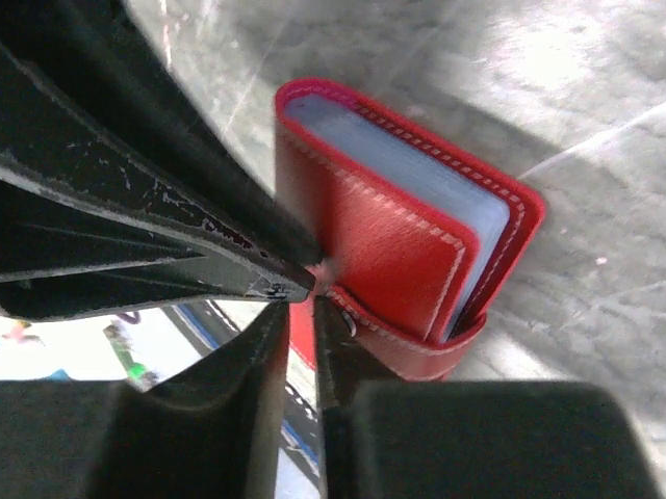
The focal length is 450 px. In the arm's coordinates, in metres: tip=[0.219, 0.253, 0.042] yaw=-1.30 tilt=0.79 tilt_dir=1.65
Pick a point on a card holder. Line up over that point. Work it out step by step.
Card holder: pixel (403, 250)
Spot straight below the gripper: (363, 257)
Gap right in the picture ≈ 0.032 m
Gap up in the picture ≈ 0.042 m
Picture right, in the arm's axes = (cos(yaw), sin(yaw)) = (cos(-1.30), sin(-1.30)) = (0.267, -0.964)
Picture up, in the arm's axes = (-sin(yaw), cos(yaw)) = (0.964, 0.267)
Move = gap right × picture right + gap up × picture up = 0.032 × (0.267, -0.964) + 0.042 × (0.964, 0.267) = (0.049, -0.020) m
Goal = tip + move = (0.219, 0.253) + (0.049, -0.020) = (0.268, 0.233) m
Distance to move = √(0.049² + (-0.020)²) = 0.053 m
Already lined up (within 0.02 m)? 0.053 ≥ 0.02, so no
